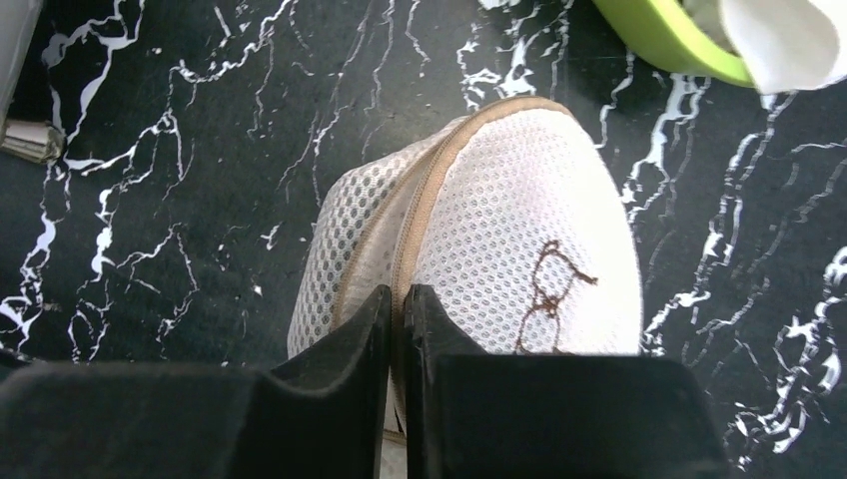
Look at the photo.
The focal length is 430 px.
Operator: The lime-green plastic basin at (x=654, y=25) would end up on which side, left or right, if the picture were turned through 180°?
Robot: left
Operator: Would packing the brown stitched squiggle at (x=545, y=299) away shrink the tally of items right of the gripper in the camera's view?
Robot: yes
